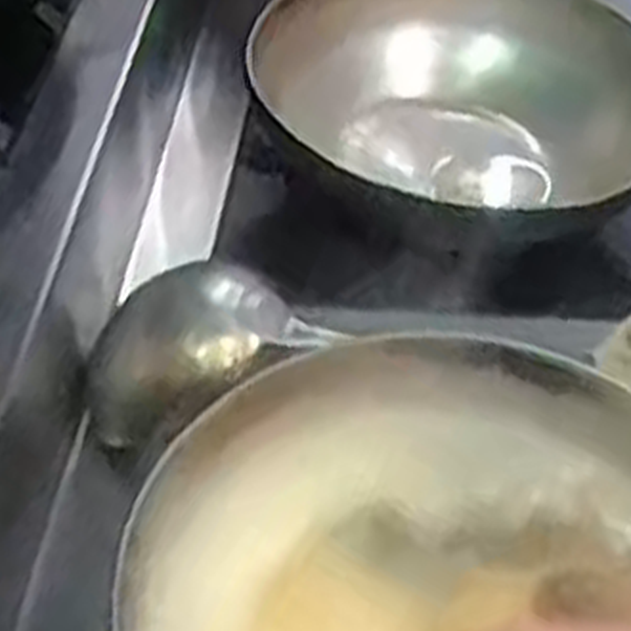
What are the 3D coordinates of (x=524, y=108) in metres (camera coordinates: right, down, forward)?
(0.147, -0.146, 0.930)

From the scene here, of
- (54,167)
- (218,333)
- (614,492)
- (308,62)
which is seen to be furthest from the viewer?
(308,62)

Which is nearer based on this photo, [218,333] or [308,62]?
[218,333]

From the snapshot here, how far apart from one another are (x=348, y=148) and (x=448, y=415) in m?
0.274

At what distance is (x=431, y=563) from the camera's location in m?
0.648

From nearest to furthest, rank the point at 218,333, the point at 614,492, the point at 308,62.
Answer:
the point at 614,492 → the point at 218,333 → the point at 308,62

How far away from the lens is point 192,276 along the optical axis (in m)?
0.766

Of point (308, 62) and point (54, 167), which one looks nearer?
point (54, 167)

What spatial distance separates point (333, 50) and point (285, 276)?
0.557 feet

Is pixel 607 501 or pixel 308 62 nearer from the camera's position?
pixel 607 501

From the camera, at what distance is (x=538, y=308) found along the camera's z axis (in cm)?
83.5

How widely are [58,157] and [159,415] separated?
0.589ft

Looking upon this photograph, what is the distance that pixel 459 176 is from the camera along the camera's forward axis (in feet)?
2.854

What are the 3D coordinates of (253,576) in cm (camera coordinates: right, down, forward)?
(-2.8, 11.9, 62.5)

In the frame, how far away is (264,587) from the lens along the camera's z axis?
62.3 centimetres

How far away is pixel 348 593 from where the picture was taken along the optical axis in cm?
63.1

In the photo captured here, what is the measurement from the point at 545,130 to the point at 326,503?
394mm

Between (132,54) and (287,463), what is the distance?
0.351 metres

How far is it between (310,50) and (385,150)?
0.304 feet

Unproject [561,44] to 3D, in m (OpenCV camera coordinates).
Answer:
(0.167, -0.185, 0.900)

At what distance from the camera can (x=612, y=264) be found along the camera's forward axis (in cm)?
82.1

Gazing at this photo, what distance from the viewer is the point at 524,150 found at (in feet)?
3.015

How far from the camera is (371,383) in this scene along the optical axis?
0.674 metres
